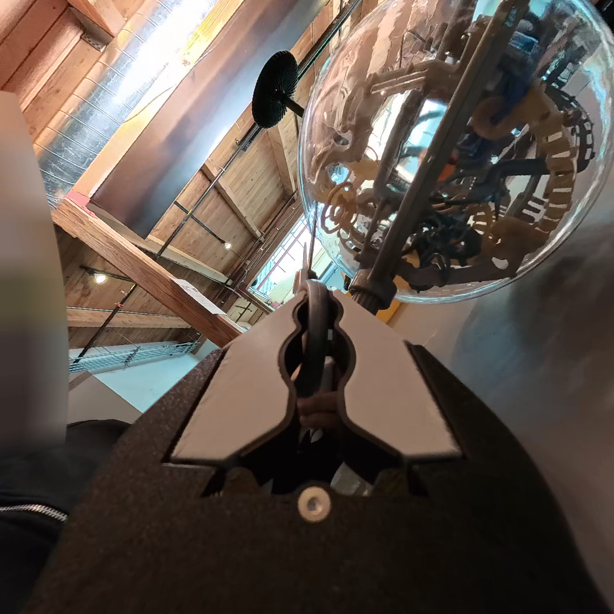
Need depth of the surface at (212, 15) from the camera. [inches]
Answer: 91 in
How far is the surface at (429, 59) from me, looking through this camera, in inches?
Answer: 5 in
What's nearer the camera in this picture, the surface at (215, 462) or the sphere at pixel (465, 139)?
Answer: The surface at (215, 462)
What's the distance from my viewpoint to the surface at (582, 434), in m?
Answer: 0.10 m
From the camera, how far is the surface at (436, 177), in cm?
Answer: 12 cm
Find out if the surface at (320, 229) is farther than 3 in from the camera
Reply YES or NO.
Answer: YES
